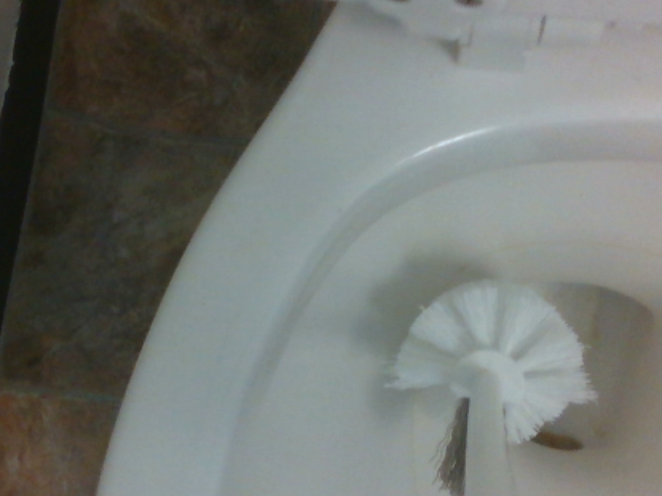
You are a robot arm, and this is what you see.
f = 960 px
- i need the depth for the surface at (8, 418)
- 662 mm
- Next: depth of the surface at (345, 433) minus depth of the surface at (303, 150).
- 88 mm
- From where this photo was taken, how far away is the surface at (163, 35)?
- 691 mm
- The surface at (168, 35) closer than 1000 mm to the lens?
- yes
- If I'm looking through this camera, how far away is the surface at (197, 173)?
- 681 mm
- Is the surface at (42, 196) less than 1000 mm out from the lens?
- yes
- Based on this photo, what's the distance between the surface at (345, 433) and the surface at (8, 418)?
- 363 mm
